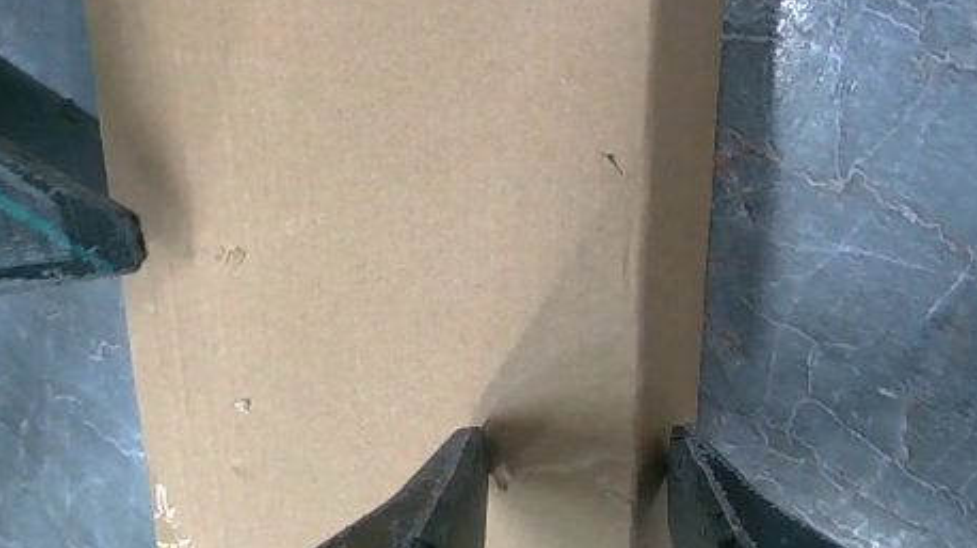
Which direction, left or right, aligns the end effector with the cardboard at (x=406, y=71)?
left
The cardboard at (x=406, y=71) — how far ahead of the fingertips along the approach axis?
roughly 42 millimeters
